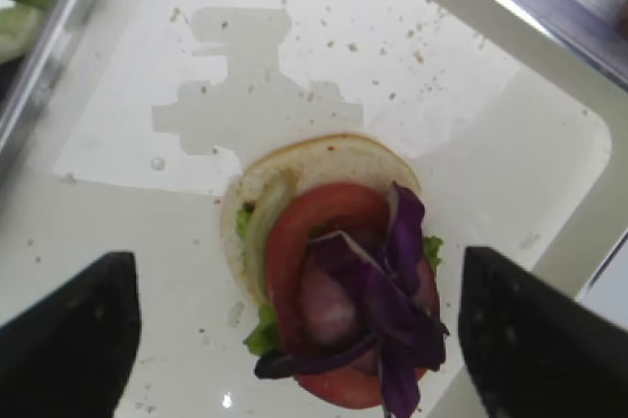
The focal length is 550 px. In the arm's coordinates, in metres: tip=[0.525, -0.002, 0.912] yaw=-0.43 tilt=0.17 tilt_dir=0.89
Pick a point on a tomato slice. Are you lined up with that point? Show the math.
Tomato slice: pixel (320, 220)
Spot straight below the gripper: (285, 176)
Gap right in the picture ≈ 0.012 m
Gap up in the picture ≈ -0.015 m
Picture right, in the arm's axes = (cos(yaw), sin(yaw)) = (cos(-0.43), sin(-0.43)) = (0.909, -0.417)
Picture up, in the arm's axes = (-sin(yaw), cos(yaw)) = (0.417, 0.909)
Move = gap right × picture right + gap up × picture up = 0.012 × (0.909, -0.417) + (-0.015) × (0.417, 0.909) = (0.005, -0.019) m
Goal = tip + move = (0.525, -0.002) + (0.005, -0.019) = (0.530, -0.021) m
Distance to move = √(0.005² + (-0.019)²) = 0.01965 m
Lined up (within 0.02 m)? 0.01965 < 0.02, so yes
